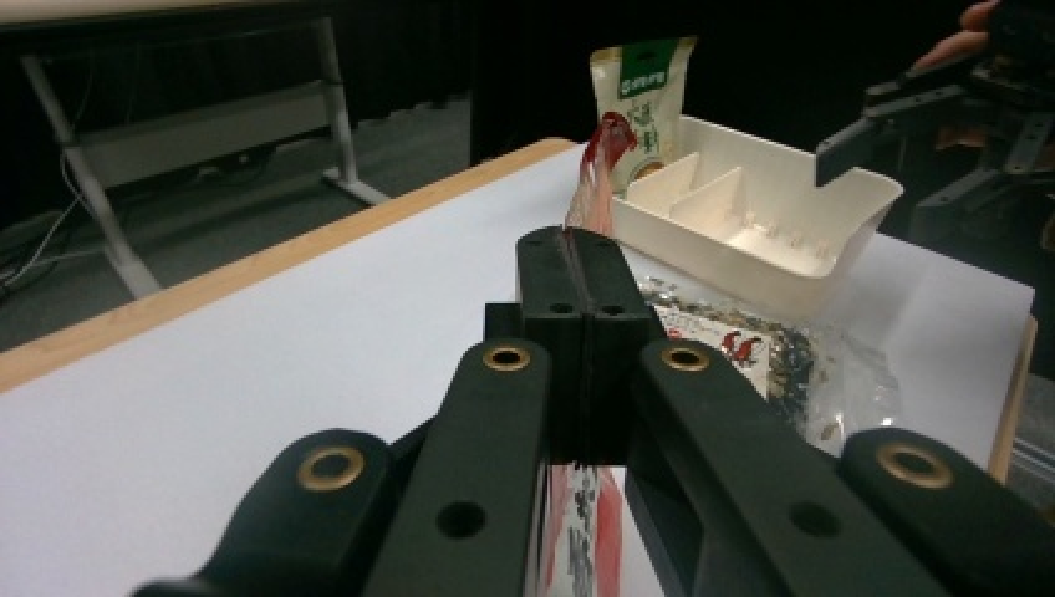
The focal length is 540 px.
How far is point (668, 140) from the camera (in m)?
0.563
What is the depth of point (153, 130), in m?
1.510
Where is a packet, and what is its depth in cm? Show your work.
Location: (638, 68)
Opposite edges: (641, 44), (661, 164)
Size in the image = √((661 - 641)² + (164 - 44)²) = 122 px
Actual size ≈ 12.1 cm
Depth = focal length × actual size / size in the image = 540 × 12.1 / 122 = 53.6 cm
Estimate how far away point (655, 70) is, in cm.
51.4
